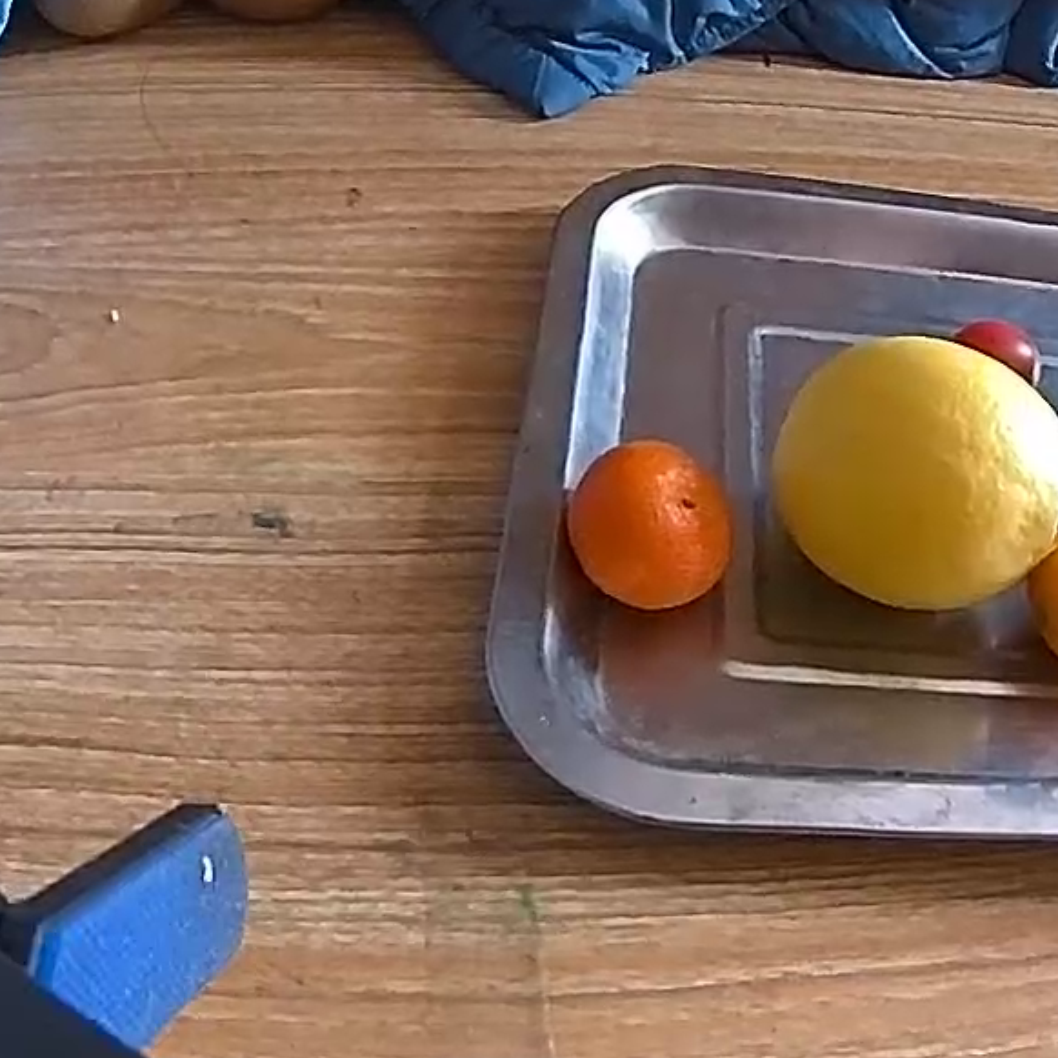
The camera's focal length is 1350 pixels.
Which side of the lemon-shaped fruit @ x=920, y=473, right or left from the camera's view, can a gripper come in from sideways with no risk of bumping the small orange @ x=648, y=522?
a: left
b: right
b
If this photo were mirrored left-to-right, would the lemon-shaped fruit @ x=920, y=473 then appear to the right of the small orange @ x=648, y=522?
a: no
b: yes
a
